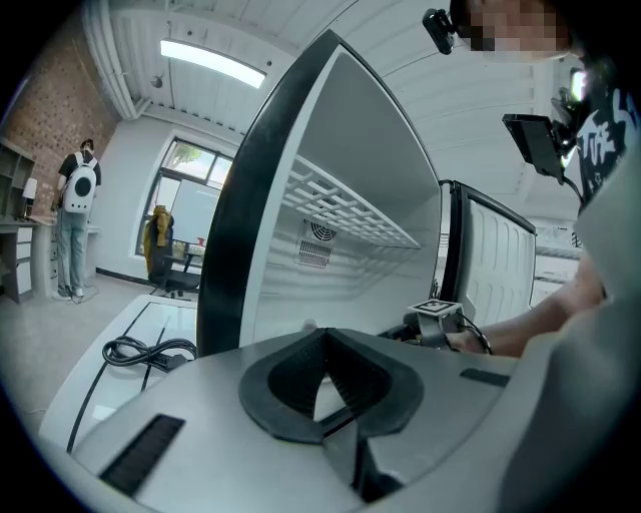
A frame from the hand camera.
What distance is pixel column 371, row 226 from the camera at? A rough figure will do. Don't use digits.
Answer:
Two hundred seventy-nine millimetres.
How far is pixel column 272, row 148 from me, looking through this camera? A rough figure will do. Don't use digits.
Answer:
Seventy-nine millimetres.
How far away does pixel column 416, row 173 sit from the point where this was shot? A rough figure will do. Don't use digits.
Answer:
Two hundred seventy-six millimetres.
What is the depth value of pixel column 394, row 261? A rough figure will do. Don't use digits.
Answer:
Three hundred eighty-nine millimetres.
How far from pixel column 394, row 261 is pixel column 251, row 219? A rough figure will do. Don't use digits.
Answer:
Three hundred ninety-two millimetres.
Is pixel column 400, row 228 more in the foreground than pixel column 407, row 295? Yes or no?
Answer:
Yes.
